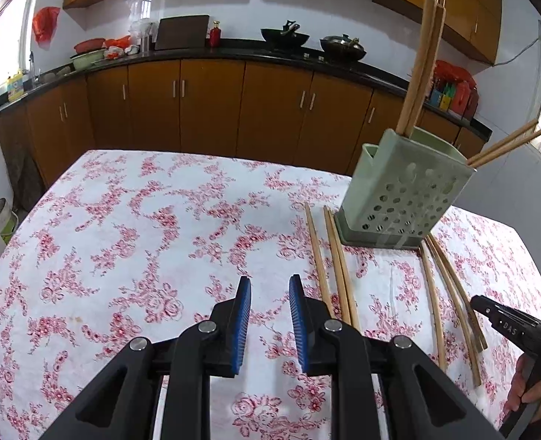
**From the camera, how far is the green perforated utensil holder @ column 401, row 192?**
20.0 centimetres or so.

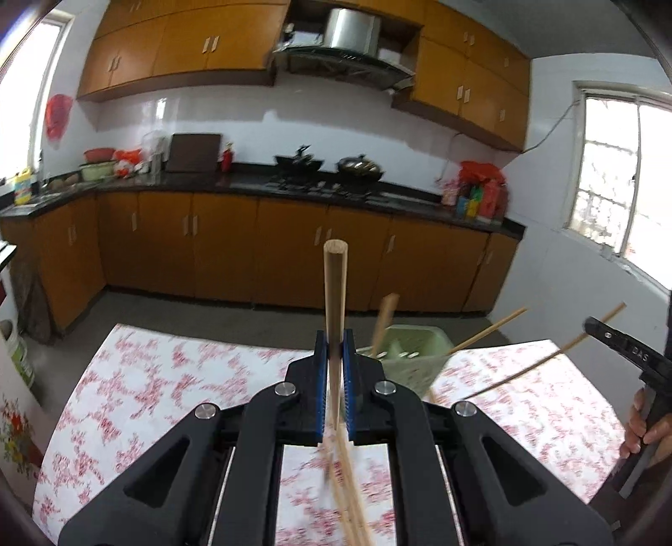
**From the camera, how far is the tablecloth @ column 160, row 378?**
31.8 centimetres or so.

